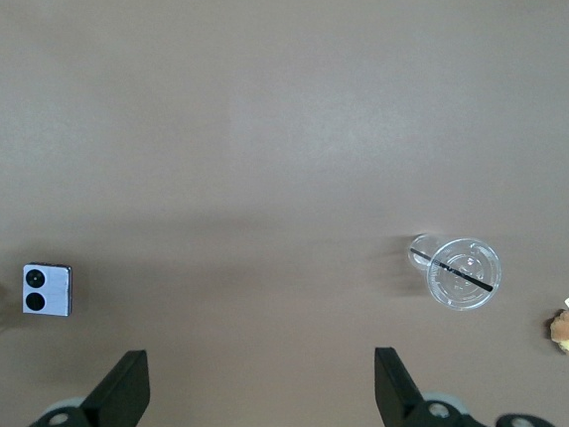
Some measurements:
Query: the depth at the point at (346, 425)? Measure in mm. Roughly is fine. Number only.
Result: 688
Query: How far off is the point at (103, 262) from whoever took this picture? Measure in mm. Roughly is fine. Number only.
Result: 656
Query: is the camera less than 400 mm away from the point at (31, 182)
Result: No
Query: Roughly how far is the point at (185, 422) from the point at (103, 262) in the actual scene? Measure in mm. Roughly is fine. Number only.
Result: 324
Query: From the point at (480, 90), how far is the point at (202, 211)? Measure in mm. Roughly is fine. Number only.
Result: 493
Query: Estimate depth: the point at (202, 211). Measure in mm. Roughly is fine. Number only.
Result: 643
